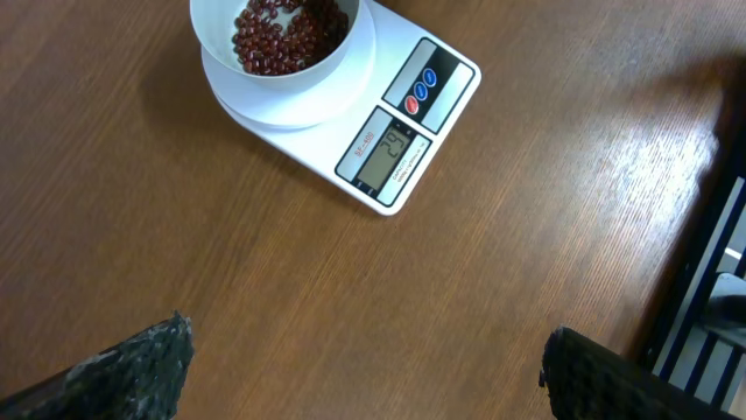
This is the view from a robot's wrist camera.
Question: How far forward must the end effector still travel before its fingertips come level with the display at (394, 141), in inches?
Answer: about 9.3 in

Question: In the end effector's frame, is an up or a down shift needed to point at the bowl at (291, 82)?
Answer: up

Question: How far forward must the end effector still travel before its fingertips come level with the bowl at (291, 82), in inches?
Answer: about 8.4 in

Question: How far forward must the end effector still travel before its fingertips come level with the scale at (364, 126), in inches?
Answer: about 9.5 in

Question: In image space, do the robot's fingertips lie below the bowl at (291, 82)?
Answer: yes

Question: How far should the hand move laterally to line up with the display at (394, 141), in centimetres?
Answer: right: 1.7 cm

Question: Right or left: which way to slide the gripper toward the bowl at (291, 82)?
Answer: left

